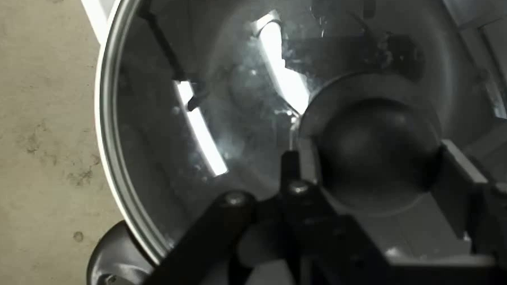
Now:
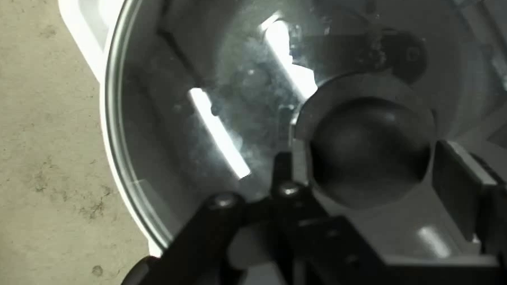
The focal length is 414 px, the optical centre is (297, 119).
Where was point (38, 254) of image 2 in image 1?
[22, 213]
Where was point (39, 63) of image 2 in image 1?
[44, 27]
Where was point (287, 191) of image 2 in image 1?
on the gripper
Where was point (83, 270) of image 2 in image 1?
[64, 234]
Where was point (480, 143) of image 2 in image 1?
hidden
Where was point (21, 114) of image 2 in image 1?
[20, 75]
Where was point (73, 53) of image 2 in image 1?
[78, 22]
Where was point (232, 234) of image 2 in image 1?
on the gripper
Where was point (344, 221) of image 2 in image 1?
on the gripper
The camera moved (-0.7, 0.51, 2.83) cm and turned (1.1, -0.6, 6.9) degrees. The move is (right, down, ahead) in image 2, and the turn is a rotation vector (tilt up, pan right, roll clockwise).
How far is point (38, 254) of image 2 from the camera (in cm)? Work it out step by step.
Match in image 1: (22, 213)
Lens distortion: small
With the camera's turn undone = (22, 213) rotated by (-1.1, 0.6, -6.9) degrees = (40, 253)
Disparity in x = 40 - 38 = 2 px, too small to triangulate
Depth by eye ≈ 137.9 cm
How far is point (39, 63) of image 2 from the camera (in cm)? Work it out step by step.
Match in image 1: (44, 27)
Lens distortion: small
With the camera's turn undone = (44, 27) rotated by (-1.1, 0.6, -6.9) degrees = (42, 66)
Disparity in x = 42 - 39 = 3 px, too small to triangulate
Depth by eye ≈ 118.4 cm
